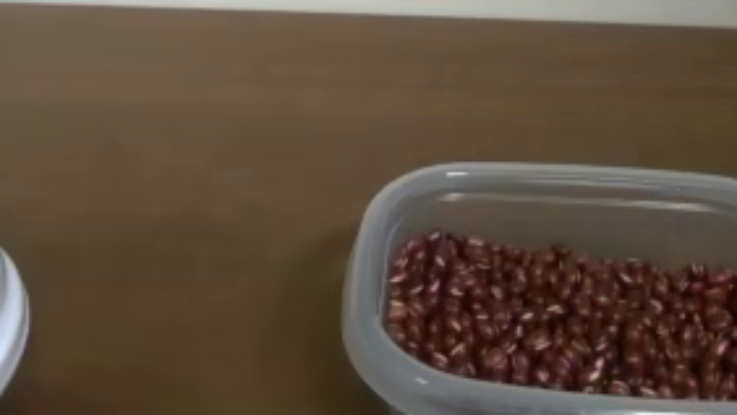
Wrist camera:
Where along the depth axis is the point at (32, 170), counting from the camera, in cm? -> Approximately 45.4 cm
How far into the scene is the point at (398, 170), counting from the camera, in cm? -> Approximately 45.1 cm
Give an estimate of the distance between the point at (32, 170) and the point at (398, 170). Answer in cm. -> Approximately 19.4 cm
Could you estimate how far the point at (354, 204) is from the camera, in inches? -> Approximately 16.8 in
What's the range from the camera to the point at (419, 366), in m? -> Approximately 0.238 m
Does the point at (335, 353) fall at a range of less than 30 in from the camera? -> Yes
